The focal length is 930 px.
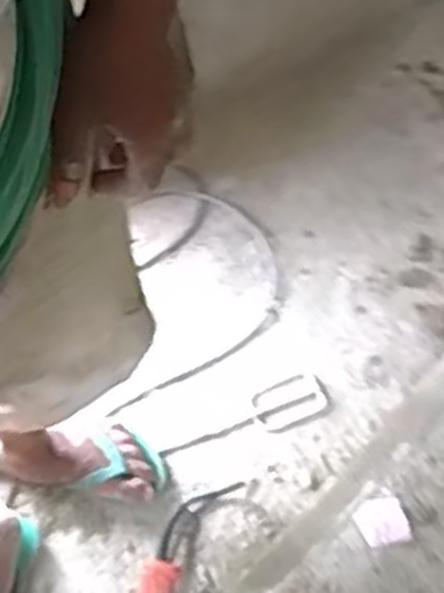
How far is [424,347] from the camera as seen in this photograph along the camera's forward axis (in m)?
1.320

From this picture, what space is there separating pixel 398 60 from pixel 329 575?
2.745 feet

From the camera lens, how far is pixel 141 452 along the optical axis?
1.220 meters

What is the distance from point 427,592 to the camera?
3.865 feet

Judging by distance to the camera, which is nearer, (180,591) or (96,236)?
(96,236)

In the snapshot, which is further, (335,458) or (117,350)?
(335,458)

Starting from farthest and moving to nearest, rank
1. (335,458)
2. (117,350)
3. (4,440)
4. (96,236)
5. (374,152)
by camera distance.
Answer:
(374,152) > (335,458) > (4,440) > (117,350) > (96,236)

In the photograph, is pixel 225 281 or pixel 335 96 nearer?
pixel 225 281

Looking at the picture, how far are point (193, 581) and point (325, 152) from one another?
2.242ft

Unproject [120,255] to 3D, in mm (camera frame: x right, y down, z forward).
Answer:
(-80, -32, 723)

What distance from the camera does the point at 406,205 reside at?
4.681 feet

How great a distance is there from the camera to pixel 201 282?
1.351 metres

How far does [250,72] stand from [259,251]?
0.978 ft

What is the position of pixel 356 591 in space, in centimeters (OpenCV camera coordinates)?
(16.5, 36.3, 118.1)

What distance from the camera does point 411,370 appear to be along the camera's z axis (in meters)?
1.294

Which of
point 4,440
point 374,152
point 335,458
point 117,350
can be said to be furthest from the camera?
point 374,152

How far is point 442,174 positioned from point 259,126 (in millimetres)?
291

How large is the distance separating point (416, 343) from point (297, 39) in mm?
522

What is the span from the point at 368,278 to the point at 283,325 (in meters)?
0.147

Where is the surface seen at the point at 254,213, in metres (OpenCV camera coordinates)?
(0.049, -0.127, 1.415)

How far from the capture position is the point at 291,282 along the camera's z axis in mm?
1370

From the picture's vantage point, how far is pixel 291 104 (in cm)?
148.0

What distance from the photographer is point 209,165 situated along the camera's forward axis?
1.432m
